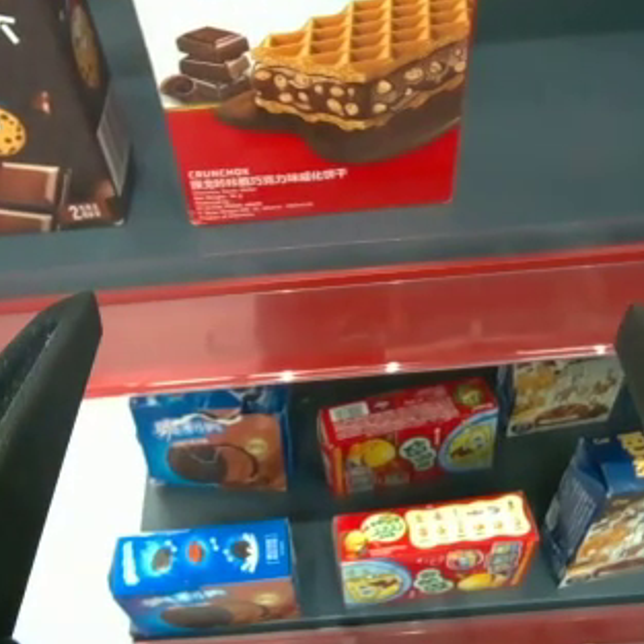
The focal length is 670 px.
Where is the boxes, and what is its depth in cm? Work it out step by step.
Position in the image: (305, 85)
Opposite edges: (161, 102), (463, 102)
Size in the image = 463 - 161 = 302 px
Real size ≈ 8.5 cm
Distance = focal length × real size / size in the image = 670 × 8.5 / 302 = 18.9 cm
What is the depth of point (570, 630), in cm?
49.0
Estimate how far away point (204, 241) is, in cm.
21.2
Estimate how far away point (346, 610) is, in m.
0.487
